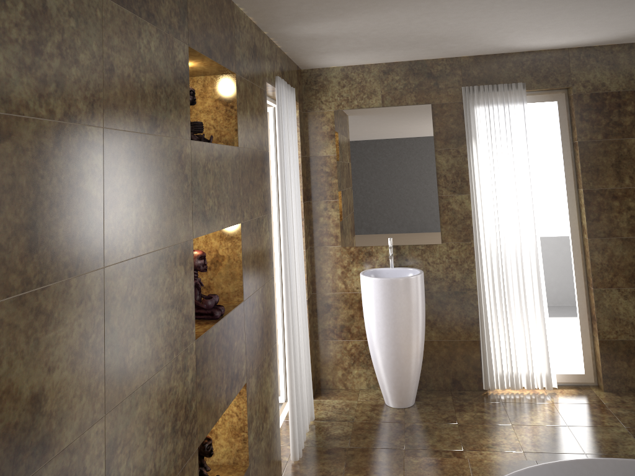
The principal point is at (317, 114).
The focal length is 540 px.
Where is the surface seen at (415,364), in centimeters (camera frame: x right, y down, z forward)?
(68, 172, 369)

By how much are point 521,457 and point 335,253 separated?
69.6 inches

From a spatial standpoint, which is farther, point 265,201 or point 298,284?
point 298,284

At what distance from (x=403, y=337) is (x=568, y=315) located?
124 inches

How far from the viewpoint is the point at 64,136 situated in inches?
48.8

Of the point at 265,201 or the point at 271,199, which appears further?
the point at 271,199

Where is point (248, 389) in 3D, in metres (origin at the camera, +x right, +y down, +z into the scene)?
(-0.32, 1.26, 2.46)

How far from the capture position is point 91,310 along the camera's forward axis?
130cm

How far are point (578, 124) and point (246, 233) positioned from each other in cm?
276

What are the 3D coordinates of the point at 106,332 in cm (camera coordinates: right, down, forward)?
(-53, 55, 135)

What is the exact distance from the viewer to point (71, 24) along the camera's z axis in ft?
4.24

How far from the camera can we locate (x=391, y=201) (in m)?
4.17

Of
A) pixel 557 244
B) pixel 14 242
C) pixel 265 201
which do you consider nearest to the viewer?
pixel 14 242

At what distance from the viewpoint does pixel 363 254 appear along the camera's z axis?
417cm

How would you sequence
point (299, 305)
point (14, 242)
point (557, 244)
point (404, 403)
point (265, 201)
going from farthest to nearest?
point (557, 244), point (404, 403), point (299, 305), point (265, 201), point (14, 242)

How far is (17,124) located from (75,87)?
0.75ft

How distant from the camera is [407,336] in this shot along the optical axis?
12.0 feet

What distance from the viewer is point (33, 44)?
115 centimetres

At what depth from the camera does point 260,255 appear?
9.19 feet

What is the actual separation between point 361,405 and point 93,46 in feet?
11.2

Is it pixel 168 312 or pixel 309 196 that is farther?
pixel 309 196

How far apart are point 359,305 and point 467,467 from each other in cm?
152

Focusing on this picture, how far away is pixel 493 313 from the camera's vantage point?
393 centimetres
